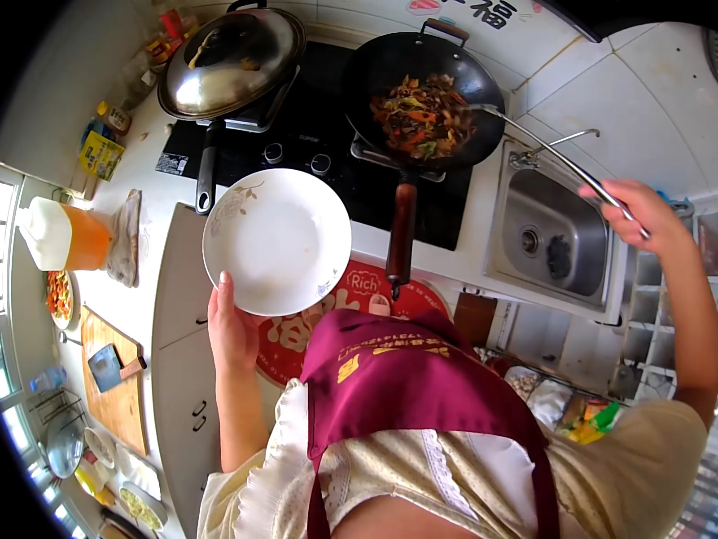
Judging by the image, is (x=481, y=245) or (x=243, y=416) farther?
(x=481, y=245)

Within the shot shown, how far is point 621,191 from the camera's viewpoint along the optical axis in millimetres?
202

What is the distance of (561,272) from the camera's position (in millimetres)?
753

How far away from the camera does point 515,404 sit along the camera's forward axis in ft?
0.713

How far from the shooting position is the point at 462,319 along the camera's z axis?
135.9cm

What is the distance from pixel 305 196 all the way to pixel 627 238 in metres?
0.429

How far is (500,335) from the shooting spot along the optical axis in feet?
4.511

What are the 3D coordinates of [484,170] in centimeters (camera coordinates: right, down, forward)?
(29.4, -24.0, 58.3)

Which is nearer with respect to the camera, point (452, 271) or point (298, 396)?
point (298, 396)

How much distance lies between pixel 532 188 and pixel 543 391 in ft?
2.591

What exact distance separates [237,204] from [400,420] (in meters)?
0.342

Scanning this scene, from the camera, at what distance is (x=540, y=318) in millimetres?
1339

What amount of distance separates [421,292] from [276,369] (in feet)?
2.767

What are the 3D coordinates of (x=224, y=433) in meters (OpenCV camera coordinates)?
(-0.200, 0.228, 0.309)

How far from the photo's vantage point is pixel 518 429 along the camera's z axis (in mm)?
179

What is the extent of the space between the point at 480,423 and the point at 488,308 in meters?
1.345

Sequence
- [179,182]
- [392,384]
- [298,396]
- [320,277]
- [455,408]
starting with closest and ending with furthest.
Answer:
1. [455,408]
2. [392,384]
3. [298,396]
4. [320,277]
5. [179,182]

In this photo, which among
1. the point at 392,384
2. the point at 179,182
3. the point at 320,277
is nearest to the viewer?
the point at 392,384

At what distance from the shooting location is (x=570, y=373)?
2.910ft

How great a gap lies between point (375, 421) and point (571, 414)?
814 mm

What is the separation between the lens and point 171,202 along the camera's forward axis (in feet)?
1.691

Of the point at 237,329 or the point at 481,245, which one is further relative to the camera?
the point at 481,245

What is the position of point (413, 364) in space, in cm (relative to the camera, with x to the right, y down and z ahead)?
(5.3, 9.5, 26.2)
